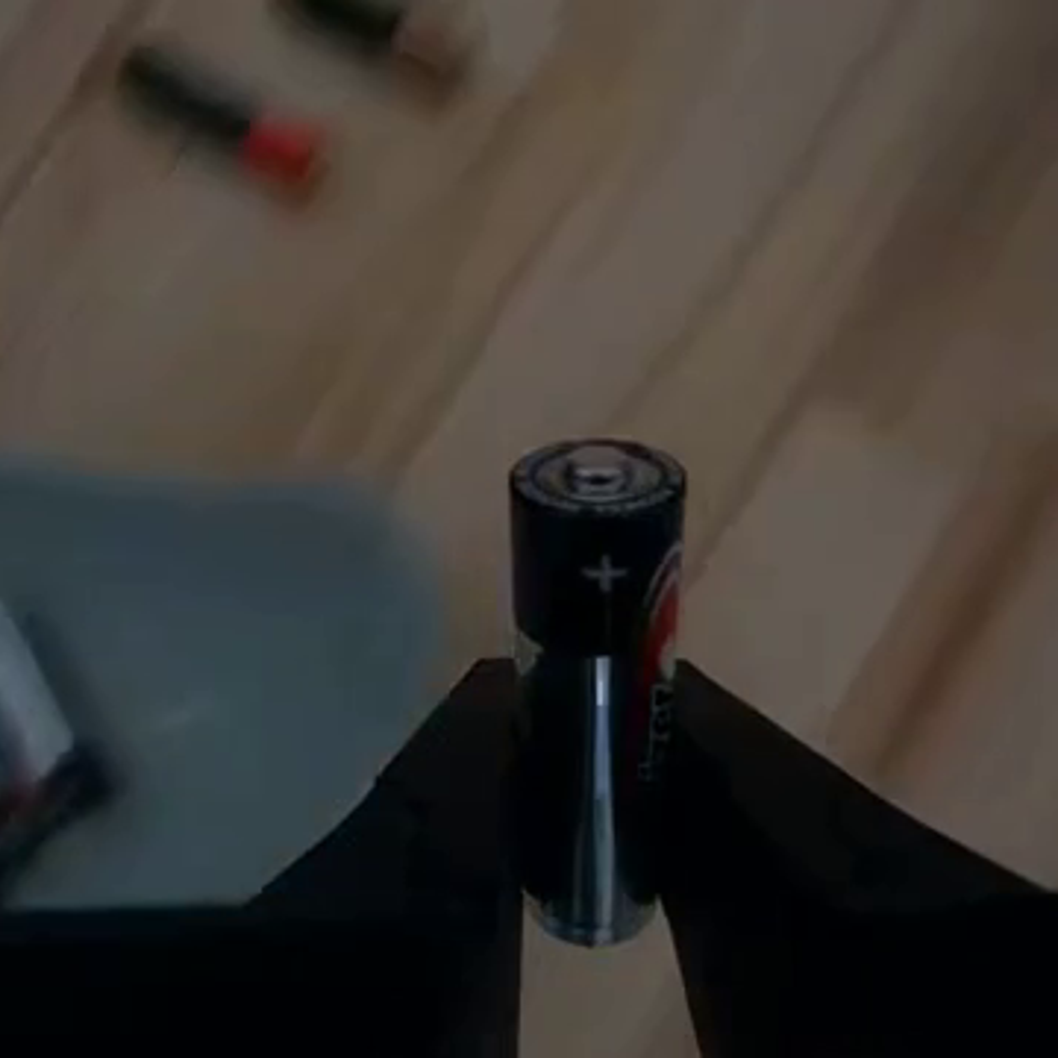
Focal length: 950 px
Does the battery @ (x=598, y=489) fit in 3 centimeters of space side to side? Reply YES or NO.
YES

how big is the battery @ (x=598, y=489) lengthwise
~4.6 centimeters

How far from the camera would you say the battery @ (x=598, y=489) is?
~8.0 centimeters

